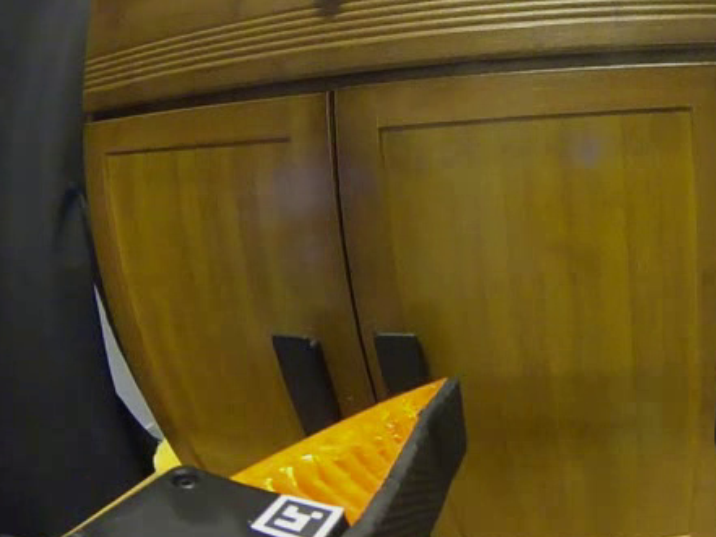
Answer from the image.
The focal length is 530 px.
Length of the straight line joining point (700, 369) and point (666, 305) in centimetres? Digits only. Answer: 6.6
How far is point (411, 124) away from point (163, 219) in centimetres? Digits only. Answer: 24.6
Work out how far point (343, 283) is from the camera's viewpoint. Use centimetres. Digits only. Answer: 38.2
